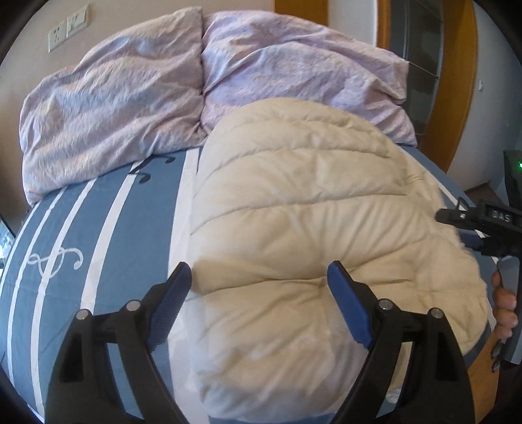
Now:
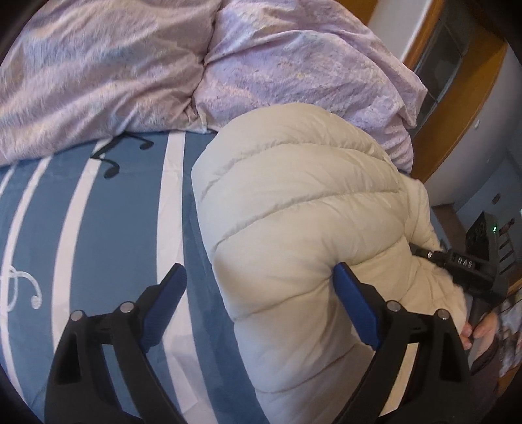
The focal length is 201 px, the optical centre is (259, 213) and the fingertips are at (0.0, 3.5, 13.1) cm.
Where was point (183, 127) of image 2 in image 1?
[197, 144]
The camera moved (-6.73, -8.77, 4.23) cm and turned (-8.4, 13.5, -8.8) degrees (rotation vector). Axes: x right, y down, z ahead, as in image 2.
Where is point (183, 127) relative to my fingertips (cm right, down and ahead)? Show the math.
In image 1: (197, 144)
Lens distortion: noticeable, but triangulation still works here
Without the rotation = (197, 144) rotated by (8.4, -13.5, 8.8) degrees = (150, 85)
Parallax in y = 85 - 127 = -42 px
Pixels from centre = 85 - 213 = -128 px
Depth = (focal length × move down - pixels from centre × move ahead) / parallax = (201 × (-8.77) - (-128) × 4.23) / (-42) = (-1762.77 - (-541.44)) / (-42) = -1221.33 / (-42) = 29.1 cm
Right of the camera ≈ -12.4 cm
Down from the camera ≈ -14.0 cm
Offset = (right, down, depth) - fingertips = (-12.4, -14.0, 29.1) - (0.0, 3.5, 13.1) = (-12.4, -17.5, 16.0) cm
Between the fingers? no
